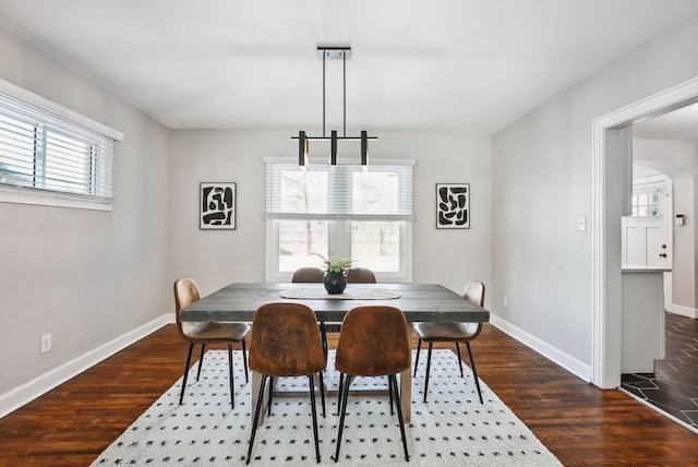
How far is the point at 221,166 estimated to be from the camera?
4.47 metres

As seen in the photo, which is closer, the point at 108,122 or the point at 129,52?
the point at 129,52

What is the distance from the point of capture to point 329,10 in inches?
82.7

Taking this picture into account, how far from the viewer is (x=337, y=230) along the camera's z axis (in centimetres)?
449

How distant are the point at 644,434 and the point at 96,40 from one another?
434cm

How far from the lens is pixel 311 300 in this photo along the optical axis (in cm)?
229

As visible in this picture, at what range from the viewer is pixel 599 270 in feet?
8.94

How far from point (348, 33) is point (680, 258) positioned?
5644 mm

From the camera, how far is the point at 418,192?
4.59 metres

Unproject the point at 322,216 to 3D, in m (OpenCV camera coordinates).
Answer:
(-0.34, -0.21, 4.45)

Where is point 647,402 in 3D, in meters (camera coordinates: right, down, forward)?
(2.10, 1.19, 2.47)

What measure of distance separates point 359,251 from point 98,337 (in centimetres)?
285

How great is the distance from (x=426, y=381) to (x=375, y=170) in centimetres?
278

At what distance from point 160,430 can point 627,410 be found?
9.88 feet

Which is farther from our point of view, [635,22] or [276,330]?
[635,22]

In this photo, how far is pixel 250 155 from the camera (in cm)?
447

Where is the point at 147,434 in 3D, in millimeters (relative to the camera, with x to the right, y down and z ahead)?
(-1172, 1172, 2037)

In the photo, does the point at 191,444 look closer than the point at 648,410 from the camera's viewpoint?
Yes

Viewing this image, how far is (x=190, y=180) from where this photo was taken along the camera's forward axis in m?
4.46

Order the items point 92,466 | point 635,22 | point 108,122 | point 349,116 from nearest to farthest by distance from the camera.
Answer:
1. point 92,466
2. point 635,22
3. point 108,122
4. point 349,116

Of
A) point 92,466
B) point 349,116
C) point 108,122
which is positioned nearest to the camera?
point 92,466

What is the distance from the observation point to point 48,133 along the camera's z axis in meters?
2.69

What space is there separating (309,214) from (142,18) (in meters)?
2.64
